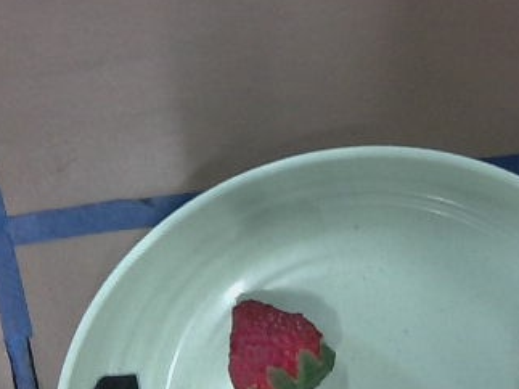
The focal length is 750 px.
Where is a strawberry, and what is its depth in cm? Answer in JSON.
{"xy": [278, 359], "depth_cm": 22.0}
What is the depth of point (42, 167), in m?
0.236
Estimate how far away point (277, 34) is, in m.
0.229
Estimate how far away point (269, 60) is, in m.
0.230
